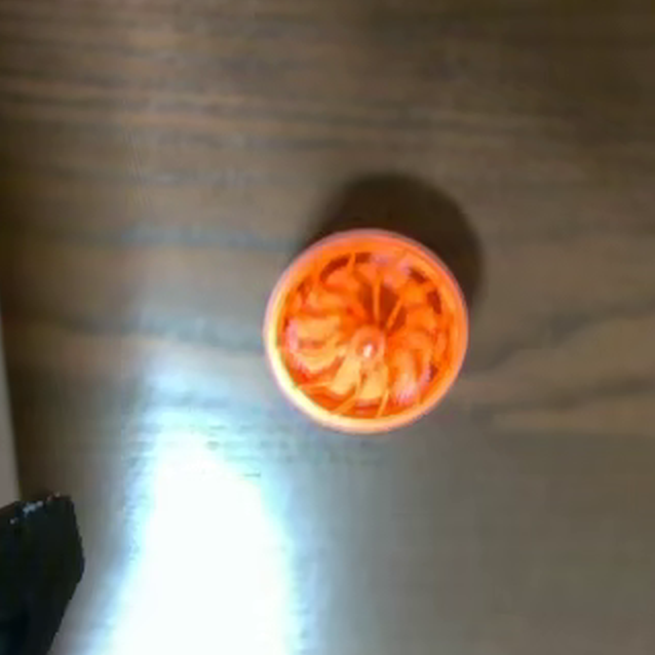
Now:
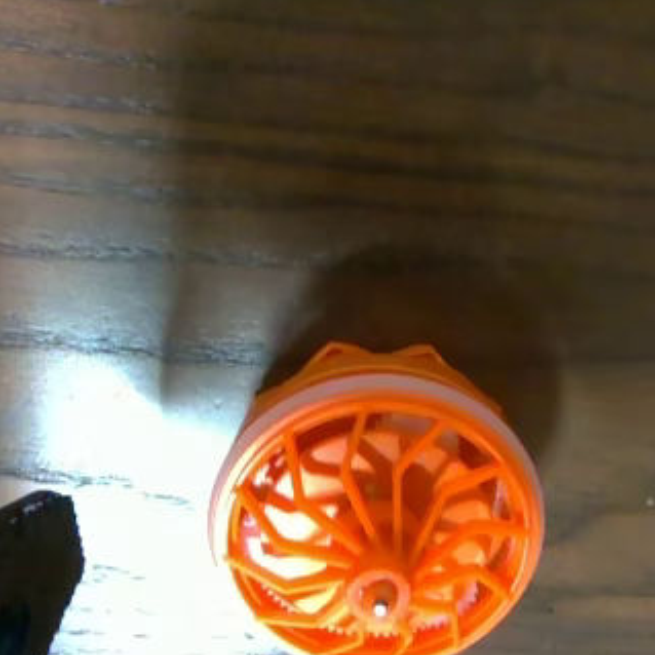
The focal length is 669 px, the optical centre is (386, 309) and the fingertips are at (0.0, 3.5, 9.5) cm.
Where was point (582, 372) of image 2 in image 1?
[496, 247]
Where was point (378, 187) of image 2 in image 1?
[362, 133]
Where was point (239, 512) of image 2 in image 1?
[283, 319]
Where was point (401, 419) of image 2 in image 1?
[377, 256]
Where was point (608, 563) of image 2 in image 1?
[522, 386]
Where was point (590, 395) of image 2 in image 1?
[502, 260]
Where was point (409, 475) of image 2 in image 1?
[383, 290]
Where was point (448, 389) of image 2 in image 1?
[405, 238]
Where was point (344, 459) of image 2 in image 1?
[345, 281]
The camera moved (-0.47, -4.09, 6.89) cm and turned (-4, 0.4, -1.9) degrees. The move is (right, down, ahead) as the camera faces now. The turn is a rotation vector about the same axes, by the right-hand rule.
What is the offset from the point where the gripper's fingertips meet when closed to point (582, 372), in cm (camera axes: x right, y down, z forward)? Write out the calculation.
In image 1: (496, 247)
Lens distortion: small
With the camera's turn undone = (496, 247) rotated by (4, -0.4, 1.9) degrees = (495, 203)
Disparity in y = 203 - 372 = -169 px
Pixels from centre = 203 - 309 = -106 px
Depth = (focal length * move down - pixels from centre * move ahead) / disparity = (669 * (-4.09) - (-106) * 6.89) / (-169) = (-2736.21 - (-730.34)) / (-169) = -2005.87 / (-169) = 11.9 cm
Right of the camera = (x - centre x) * depth / focal length = (582 - 386) * 11.9 / 669 = 3.5 cm
Down from the camera = (y - centre y) * depth / focal length = (372 - 309) * 11.9 / 669 = 1.1 cm
Offset = (right, down, depth) - fingertips = (3.5, 1.1, 11.9) - (0.0, 3.5, 9.5) = (3.5, -2.4, 2.4) cm
Between the fingers? no
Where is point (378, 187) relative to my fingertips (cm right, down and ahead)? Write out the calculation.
In image 1: (362, 133)
Lens distortion: small
With the camera's turn undone = (362, 133) rotated by (4, -0.4, 1.9) degrees = (364, 81)
Disparity in y = 81 - 187 = -106 px
Pixels from centre = 81 - 309 = -228 px
Depth = (focal length * move down - pixels from centre * move ahead) / disparity = (669 * (-4.09) - (-228) * 6.89) / (-106) = (-2736.21 - (-1570.92)) / (-106) = -1165.29 / (-106) = 11.0 cm
Right of the camera = (x - centre x) * depth / focal length = (378 - 386) * 11.0 / 669 = -0.1 cm
Down from the camera = (y - centre y) * depth / focal length = (187 - 309) * 11.0 / 669 = -2.0 cm
Offset = (right, down, depth) - fingertips = (-0.1, -2.0, 11.0) - (0.0, 3.5, 9.5) = (-0.1, -5.5, 1.5) cm
Between the fingers? no
